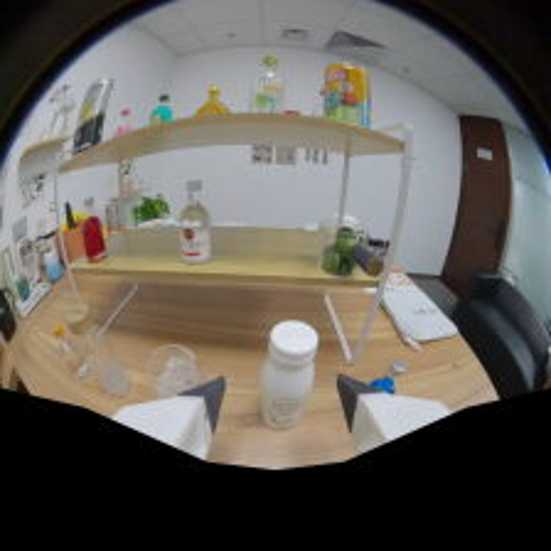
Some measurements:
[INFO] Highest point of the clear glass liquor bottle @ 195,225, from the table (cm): 25.1
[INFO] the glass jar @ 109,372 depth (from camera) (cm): 19.3
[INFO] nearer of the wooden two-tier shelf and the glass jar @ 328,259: glass jar
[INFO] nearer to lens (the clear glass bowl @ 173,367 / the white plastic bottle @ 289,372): white plastic bottle
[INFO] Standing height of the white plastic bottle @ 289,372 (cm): 15.4
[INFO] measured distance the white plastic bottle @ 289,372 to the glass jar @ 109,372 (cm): 23.4
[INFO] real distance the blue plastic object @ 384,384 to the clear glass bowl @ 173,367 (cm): 25.7
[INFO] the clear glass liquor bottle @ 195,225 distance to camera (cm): 22.5
